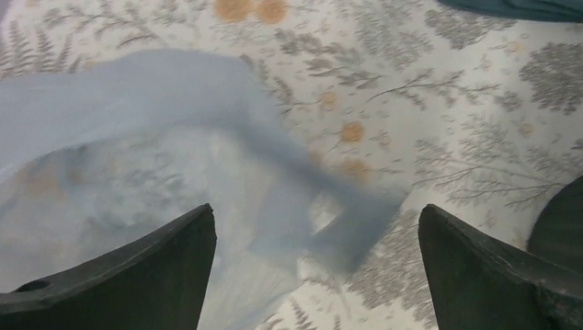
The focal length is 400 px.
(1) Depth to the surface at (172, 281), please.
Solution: 11 centimetres
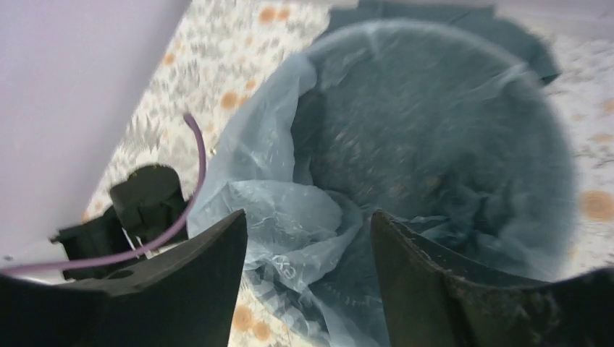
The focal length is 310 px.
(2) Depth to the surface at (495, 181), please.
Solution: 25 centimetres
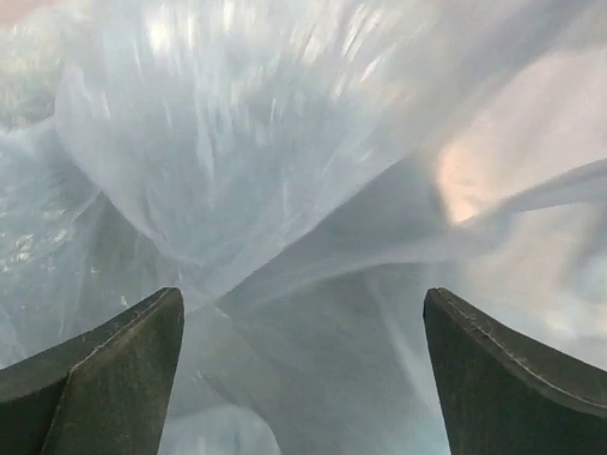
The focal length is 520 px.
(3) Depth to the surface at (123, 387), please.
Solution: 10 centimetres
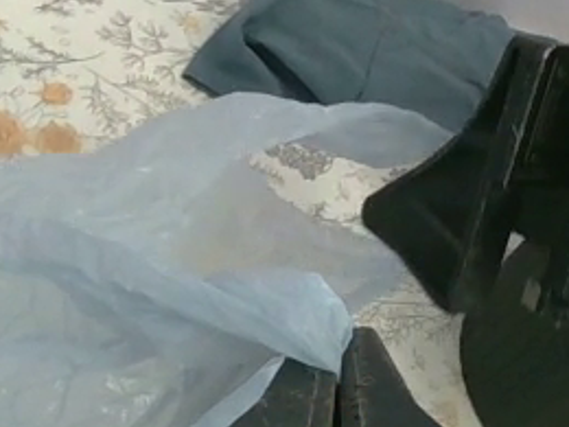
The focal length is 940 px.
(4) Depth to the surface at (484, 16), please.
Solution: 85 centimetres
